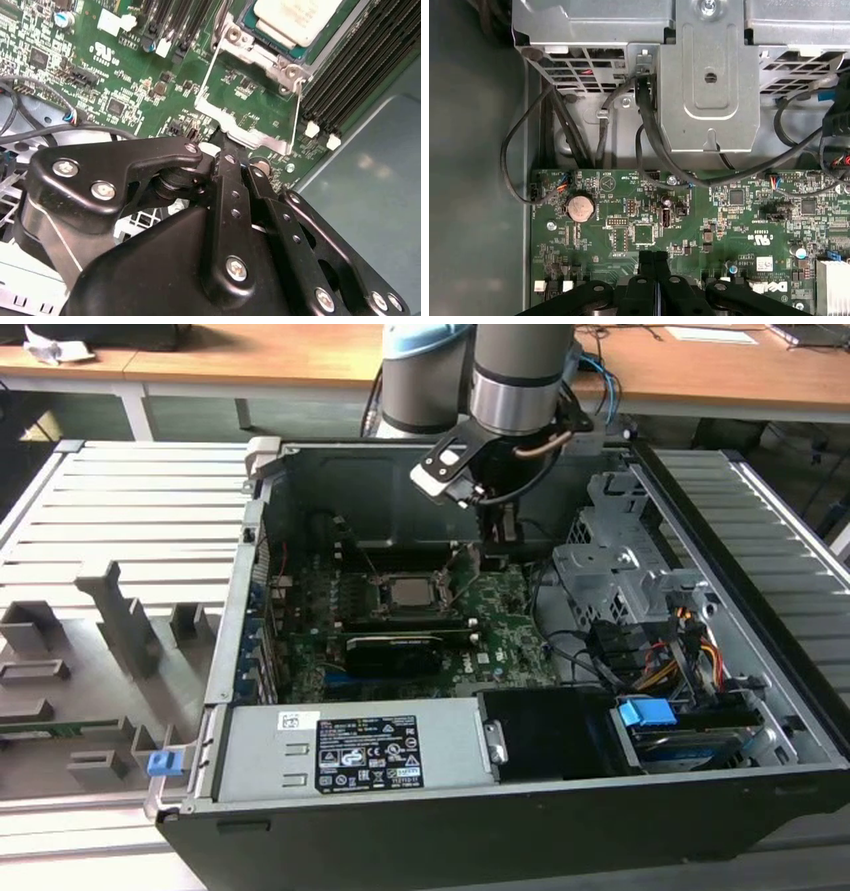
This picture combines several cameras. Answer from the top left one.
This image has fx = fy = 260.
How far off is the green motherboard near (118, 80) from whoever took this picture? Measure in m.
Seen from the camera, the green motherboard near (118, 80) lies at a depth of 0.184 m.

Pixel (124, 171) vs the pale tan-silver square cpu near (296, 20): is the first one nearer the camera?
Yes.

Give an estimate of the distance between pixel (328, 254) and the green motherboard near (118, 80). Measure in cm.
Measured in 3D, the distance from pixel (328, 254) to the green motherboard near (118, 80) is 16.6 cm.

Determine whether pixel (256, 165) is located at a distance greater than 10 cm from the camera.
Yes.

